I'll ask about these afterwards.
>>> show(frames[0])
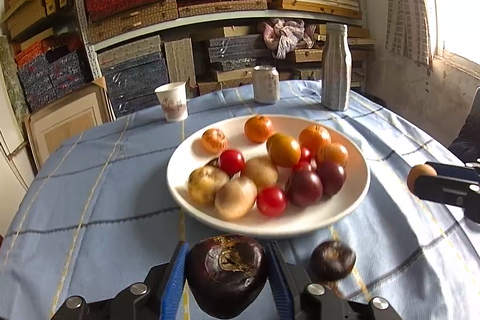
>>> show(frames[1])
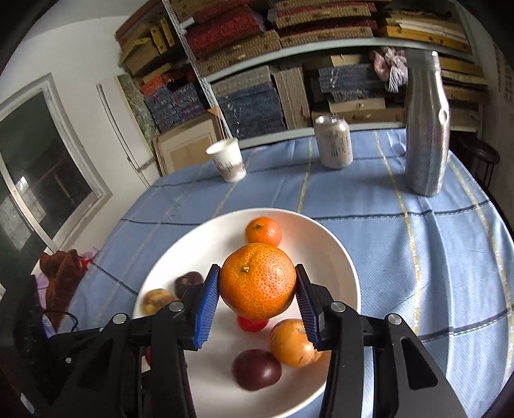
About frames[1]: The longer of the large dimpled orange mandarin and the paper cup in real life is the paper cup.
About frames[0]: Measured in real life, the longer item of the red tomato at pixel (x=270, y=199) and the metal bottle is the metal bottle.
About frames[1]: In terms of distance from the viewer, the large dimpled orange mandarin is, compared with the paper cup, closer.
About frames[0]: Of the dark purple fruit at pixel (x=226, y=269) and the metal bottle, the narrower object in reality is the dark purple fruit.
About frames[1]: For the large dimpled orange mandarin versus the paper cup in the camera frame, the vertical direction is down.
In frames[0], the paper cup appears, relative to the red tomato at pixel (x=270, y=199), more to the left.
